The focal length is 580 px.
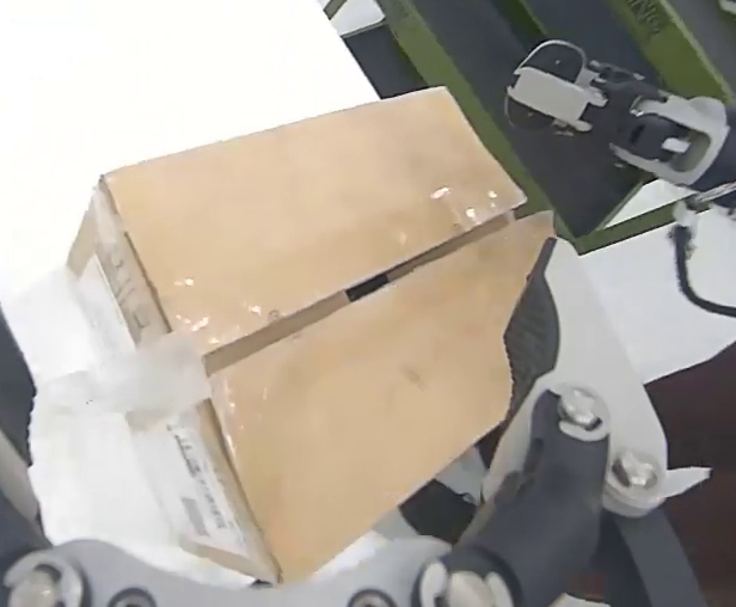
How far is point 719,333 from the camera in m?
2.209

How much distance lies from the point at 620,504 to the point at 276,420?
23.5 cm

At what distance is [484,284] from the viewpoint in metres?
0.429

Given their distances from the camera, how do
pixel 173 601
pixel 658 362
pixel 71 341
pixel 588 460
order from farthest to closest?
pixel 658 362, pixel 71 341, pixel 588 460, pixel 173 601

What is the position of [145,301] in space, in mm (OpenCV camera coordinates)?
(-121, 1, 302)

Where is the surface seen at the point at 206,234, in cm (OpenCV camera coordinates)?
(-9.1, -3.8, 31.6)

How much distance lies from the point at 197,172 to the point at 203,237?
0.140ft

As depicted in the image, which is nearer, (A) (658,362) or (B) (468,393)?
(B) (468,393)

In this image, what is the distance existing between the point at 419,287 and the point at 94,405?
0.837 ft

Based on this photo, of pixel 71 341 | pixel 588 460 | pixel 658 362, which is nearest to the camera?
pixel 588 460

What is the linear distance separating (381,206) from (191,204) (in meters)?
0.135

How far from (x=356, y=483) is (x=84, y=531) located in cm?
20.9

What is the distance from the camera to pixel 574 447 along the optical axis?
90 mm

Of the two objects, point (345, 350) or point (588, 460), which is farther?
point (345, 350)

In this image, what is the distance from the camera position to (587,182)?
1.221 meters

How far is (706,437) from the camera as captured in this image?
0.944m

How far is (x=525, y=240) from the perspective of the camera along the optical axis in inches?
18.32

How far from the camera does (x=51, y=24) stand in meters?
0.454

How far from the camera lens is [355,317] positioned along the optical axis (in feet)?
1.159

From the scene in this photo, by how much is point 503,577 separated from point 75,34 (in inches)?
22.08

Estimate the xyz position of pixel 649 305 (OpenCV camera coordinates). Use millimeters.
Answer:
(895, -2, 2024)

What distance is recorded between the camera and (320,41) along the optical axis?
64.0 centimetres
